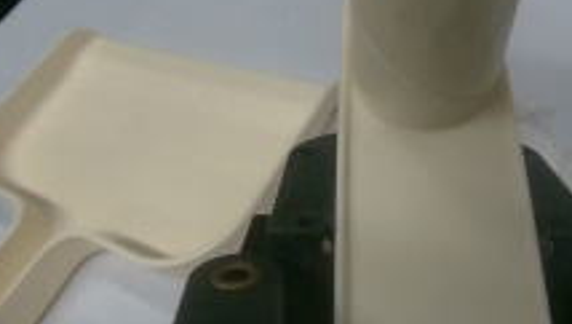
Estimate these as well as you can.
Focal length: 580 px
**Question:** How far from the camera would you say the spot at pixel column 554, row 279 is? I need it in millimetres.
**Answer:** about 78 mm

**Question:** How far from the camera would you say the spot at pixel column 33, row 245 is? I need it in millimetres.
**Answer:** about 256 mm

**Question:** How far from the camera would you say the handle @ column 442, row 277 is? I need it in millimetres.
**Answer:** about 75 mm

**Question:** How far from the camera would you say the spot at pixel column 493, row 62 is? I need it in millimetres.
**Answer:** about 82 mm

